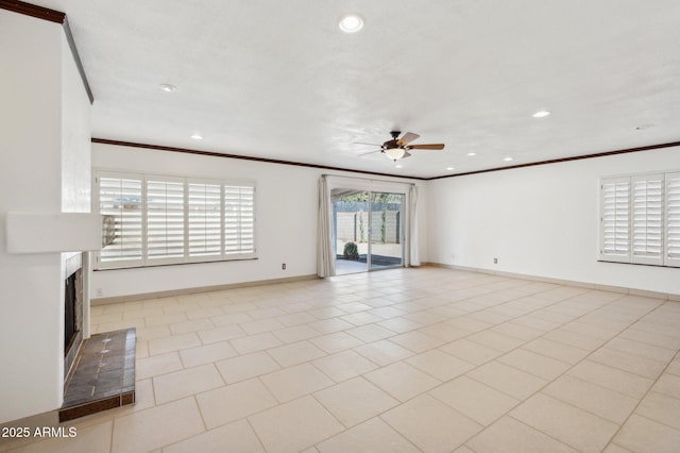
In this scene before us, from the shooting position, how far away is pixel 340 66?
2525 mm

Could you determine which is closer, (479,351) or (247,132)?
(479,351)

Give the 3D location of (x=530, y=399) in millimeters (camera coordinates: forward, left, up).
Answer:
(2348, -1437, -1301)

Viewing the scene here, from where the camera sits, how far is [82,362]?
8.79ft

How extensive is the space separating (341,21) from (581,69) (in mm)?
2084

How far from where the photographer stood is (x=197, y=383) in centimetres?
257

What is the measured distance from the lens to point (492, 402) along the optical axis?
2.31 m

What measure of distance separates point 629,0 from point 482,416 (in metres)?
2.70

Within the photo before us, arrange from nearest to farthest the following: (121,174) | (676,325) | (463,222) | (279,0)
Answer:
(279,0), (676,325), (121,174), (463,222)

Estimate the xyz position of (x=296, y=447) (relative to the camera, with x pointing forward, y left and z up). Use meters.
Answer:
(1.84, 0.25, -1.30)

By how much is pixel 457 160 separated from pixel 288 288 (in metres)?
4.25

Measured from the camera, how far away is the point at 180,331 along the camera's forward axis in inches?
147

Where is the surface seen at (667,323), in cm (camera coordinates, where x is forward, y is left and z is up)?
(402, -423, -125)

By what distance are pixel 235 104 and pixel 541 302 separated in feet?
17.6

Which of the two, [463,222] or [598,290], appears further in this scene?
[463,222]

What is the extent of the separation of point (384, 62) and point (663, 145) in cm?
560

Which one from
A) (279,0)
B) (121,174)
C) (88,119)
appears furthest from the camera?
(121,174)

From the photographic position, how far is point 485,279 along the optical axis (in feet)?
23.2

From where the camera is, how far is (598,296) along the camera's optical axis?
5438 mm

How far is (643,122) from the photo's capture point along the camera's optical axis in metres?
3.95

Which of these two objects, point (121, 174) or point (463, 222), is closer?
point (121, 174)

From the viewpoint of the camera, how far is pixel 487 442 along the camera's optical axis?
1.89 meters

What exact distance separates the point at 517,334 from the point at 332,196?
16.1 ft
